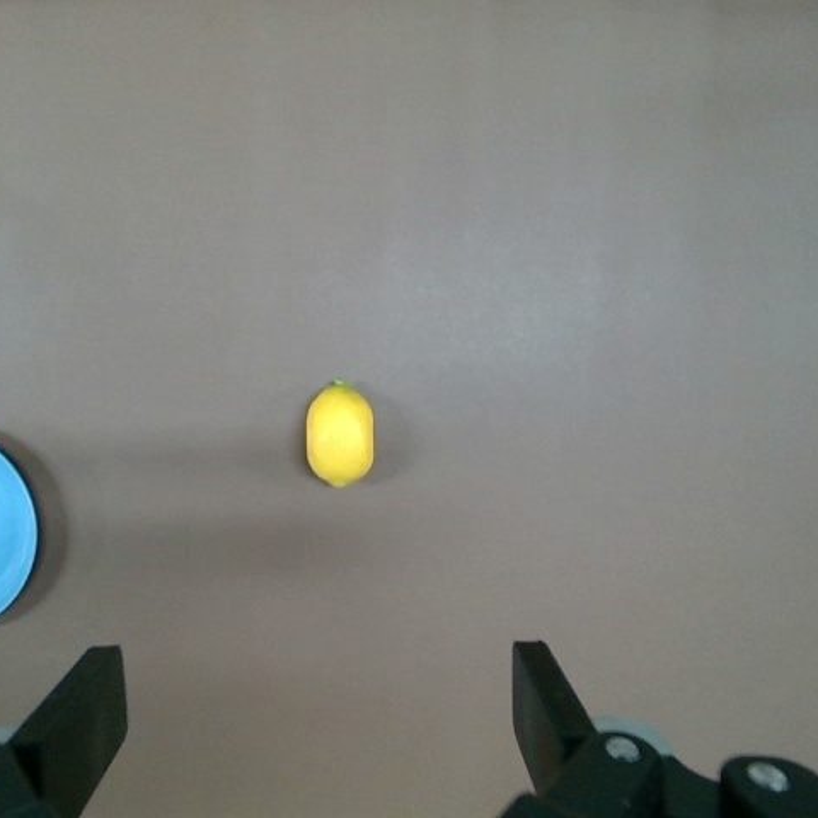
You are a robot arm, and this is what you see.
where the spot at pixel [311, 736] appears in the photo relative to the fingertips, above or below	below
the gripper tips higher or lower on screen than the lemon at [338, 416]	lower
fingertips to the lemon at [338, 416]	0.38 m
